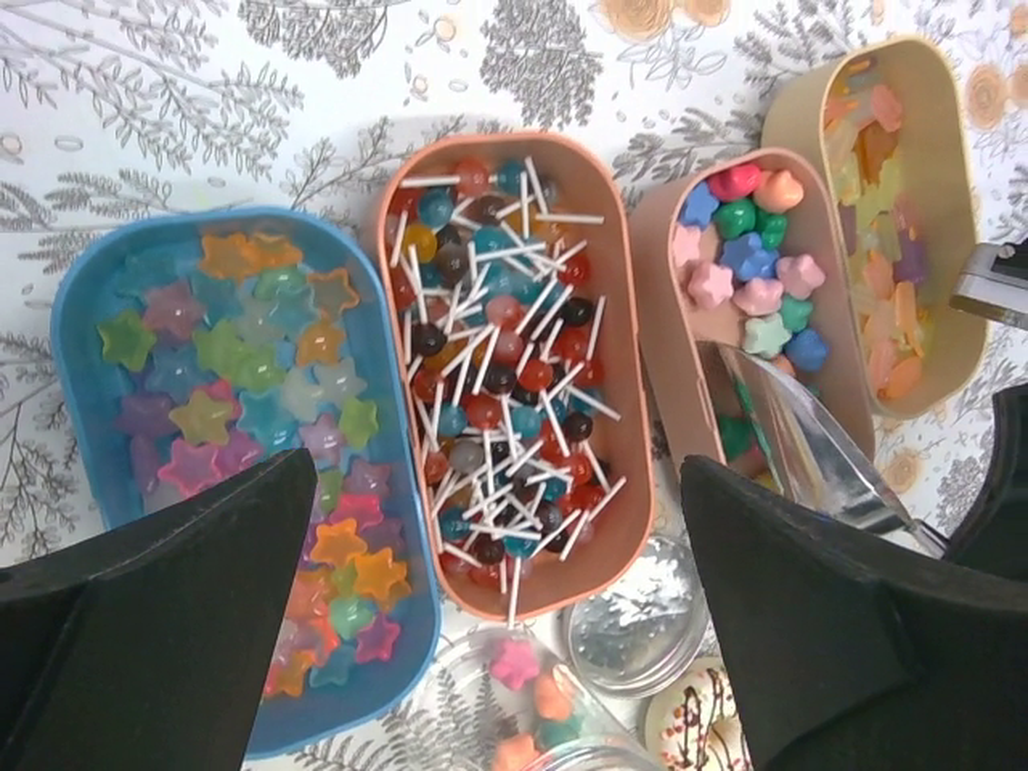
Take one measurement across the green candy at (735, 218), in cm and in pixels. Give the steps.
Physical span ≈ 1.9 cm
Opposite edges: (715, 225), (753, 214)
Span in pixels = √((753 - 715)² + (225 - 214)²) = 40 px
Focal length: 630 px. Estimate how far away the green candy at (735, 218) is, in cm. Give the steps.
Depth = focal length · physical span / span in pixels = 630 · 1.9 / 40 = 29.9 cm
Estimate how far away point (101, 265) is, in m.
0.198
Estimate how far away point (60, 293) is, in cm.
18.3
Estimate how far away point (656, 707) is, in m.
0.330
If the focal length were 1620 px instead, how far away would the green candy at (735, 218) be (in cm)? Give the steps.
Depth = focal length · physical span / span in pixels = 1620 · 1.9 / 40 = 77.0 cm
